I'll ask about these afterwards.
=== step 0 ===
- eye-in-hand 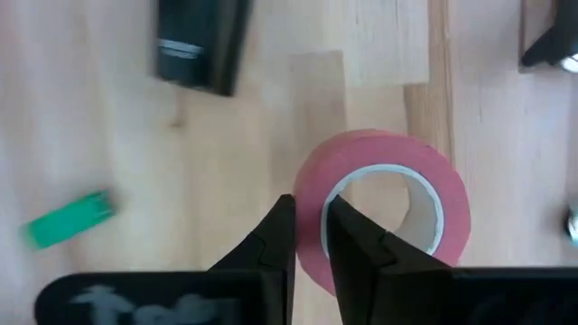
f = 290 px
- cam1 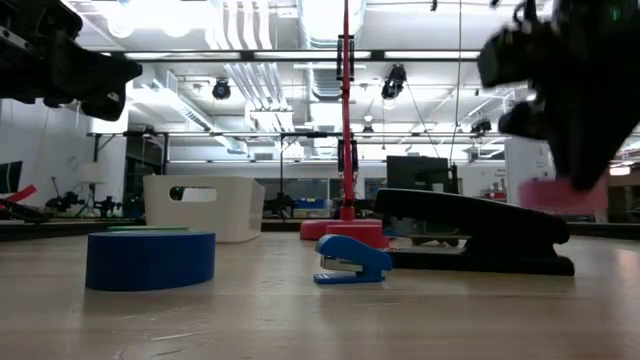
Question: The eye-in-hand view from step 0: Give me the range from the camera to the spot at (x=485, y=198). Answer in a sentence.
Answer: Relative to the camera, the spot at (x=485, y=198) sits at a depth of 16.0 cm.

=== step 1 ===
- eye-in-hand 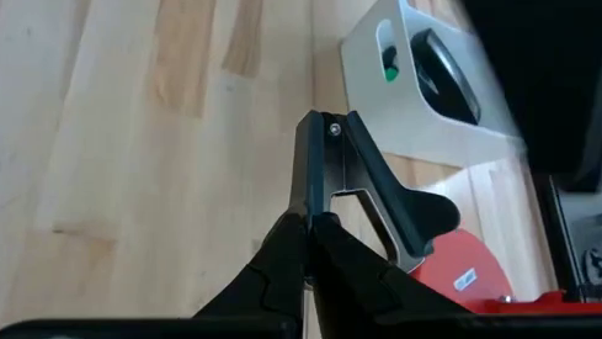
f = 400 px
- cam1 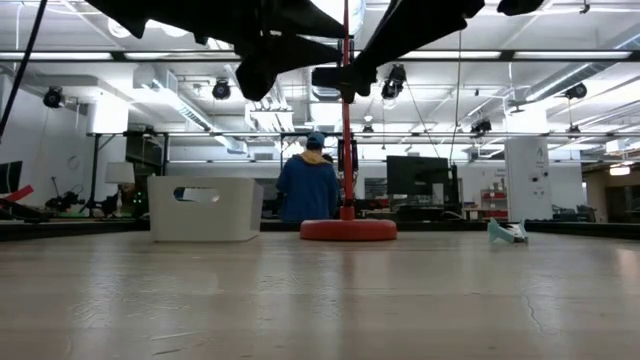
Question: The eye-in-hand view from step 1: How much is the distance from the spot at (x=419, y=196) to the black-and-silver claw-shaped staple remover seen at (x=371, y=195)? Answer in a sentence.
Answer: As the crow flies, the spot at (x=419, y=196) to the black-and-silver claw-shaped staple remover seen at (x=371, y=195) is 1.6 cm.

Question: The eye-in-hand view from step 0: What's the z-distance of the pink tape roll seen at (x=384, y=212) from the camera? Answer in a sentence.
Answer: The pink tape roll seen at (x=384, y=212) has a depth from the camera of 16.6 cm.

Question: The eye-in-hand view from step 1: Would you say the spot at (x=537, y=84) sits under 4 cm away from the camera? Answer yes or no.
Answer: no

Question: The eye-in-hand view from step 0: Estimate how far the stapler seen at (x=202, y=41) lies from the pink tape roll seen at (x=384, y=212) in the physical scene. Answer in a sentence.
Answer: The actual distance between the pink tape roll seen at (x=384, y=212) and the stapler seen at (x=202, y=41) is close to 12.8 cm.

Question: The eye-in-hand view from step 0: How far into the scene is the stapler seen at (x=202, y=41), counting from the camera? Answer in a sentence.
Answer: The distance between the lens and the stapler seen at (x=202, y=41) is 12.5 cm.

